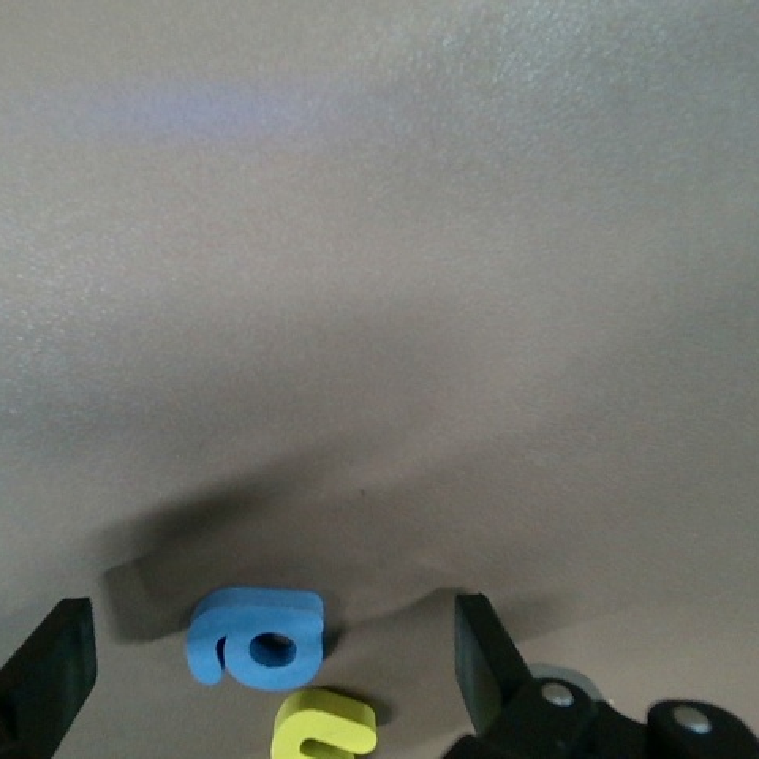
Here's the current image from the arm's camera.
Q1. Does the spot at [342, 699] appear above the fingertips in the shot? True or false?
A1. False.

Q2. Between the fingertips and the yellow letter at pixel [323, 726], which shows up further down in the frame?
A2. The yellow letter at pixel [323, 726] is further down in the frame.

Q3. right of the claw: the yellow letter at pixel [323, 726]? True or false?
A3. True

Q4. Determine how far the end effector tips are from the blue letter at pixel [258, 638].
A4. I estimate 0.6 in.

